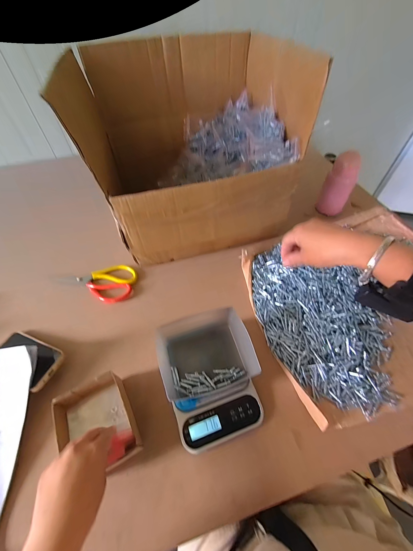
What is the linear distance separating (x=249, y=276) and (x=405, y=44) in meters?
1.646

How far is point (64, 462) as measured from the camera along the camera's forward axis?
279mm

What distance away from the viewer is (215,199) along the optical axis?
0.495 meters

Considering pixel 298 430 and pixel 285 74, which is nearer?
pixel 298 430

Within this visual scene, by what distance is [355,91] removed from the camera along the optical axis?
1.530m

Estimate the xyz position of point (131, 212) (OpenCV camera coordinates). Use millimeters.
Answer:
(-152, -126, 471)

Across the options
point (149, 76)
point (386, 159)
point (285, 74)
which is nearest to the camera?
point (285, 74)

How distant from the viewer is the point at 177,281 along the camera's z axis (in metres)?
0.612

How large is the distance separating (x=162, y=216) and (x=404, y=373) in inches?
22.41

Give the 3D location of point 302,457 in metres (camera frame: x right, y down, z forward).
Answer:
(0.155, 0.294, 0.377)

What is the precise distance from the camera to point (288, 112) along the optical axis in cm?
52.9

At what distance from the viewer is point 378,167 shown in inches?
68.47

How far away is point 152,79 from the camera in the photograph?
0.597 metres

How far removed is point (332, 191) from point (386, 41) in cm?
135.5

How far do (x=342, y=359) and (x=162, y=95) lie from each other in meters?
0.772

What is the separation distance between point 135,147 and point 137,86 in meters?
0.144

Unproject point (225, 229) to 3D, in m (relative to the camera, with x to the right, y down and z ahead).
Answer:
(0.047, -0.114, 0.576)

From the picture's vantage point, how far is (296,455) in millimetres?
377

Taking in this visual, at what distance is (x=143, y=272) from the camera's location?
0.613 m

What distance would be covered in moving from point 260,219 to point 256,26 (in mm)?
789

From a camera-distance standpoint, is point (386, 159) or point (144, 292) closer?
point (144, 292)

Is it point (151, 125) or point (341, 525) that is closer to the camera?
point (341, 525)

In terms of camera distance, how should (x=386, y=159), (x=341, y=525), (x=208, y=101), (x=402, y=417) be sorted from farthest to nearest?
(x=386, y=159) > (x=208, y=101) > (x=402, y=417) > (x=341, y=525)
